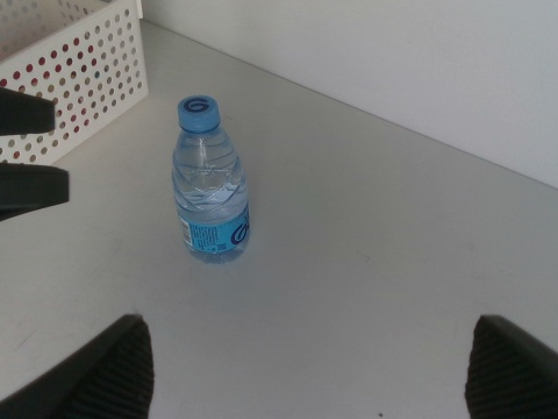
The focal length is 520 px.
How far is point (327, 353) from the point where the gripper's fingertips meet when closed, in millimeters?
359

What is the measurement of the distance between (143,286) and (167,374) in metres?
0.10

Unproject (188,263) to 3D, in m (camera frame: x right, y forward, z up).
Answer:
(-0.091, 0.532, -0.055)

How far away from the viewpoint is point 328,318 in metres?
0.49

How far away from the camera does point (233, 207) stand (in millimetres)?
474

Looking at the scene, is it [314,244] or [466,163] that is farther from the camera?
[466,163]

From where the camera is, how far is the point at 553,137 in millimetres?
570

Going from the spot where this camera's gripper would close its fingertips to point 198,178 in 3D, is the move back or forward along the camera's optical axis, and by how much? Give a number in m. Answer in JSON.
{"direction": "forward", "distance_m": 0.321}

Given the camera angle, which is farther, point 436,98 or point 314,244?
point 436,98

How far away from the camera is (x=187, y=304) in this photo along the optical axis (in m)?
0.50

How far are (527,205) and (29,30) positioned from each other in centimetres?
66.0

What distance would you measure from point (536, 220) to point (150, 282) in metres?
0.41

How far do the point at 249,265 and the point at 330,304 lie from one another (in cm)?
9.1

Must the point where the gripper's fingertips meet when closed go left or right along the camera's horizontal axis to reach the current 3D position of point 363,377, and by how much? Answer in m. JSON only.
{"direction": "right", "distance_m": 0.063}

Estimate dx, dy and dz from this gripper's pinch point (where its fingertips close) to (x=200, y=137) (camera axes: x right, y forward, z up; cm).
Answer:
(-7.1, 30.3, 8.9)

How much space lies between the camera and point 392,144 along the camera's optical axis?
2.171 feet

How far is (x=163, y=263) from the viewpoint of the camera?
53.2 cm

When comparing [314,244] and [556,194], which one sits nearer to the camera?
[314,244]

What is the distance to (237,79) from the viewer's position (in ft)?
2.49

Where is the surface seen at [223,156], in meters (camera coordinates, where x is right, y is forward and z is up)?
(-0.046, 0.443, 0.045)

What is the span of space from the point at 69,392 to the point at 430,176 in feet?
1.92

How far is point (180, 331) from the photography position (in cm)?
47.9

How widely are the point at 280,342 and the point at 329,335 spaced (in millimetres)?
45

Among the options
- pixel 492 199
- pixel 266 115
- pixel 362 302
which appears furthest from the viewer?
pixel 266 115

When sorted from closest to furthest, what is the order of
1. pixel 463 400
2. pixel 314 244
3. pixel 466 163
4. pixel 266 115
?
pixel 463 400 → pixel 314 244 → pixel 466 163 → pixel 266 115

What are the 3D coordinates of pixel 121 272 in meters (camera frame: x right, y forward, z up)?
(-0.156, 0.523, -0.063)

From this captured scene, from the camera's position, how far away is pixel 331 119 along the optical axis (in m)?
0.70
